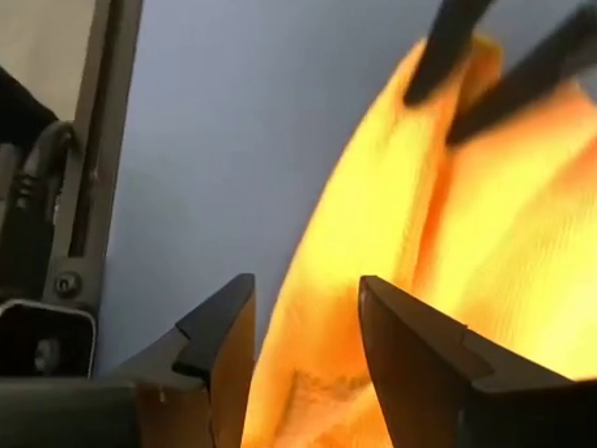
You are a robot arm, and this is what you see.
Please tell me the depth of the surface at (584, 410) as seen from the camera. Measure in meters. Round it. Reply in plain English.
0.04 m from the camera.

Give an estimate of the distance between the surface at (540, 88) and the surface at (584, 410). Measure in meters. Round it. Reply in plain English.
That's roughly 0.11 m.

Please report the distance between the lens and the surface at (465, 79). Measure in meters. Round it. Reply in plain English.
0.16 m.

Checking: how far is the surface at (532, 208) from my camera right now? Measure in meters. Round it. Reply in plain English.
0.15 m, roughly.

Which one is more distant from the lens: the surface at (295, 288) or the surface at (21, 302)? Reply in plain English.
Farther: the surface at (295, 288)

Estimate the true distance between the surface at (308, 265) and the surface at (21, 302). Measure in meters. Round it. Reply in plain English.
~0.08 m

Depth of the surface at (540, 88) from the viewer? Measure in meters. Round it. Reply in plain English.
I'd estimate 0.13 m.

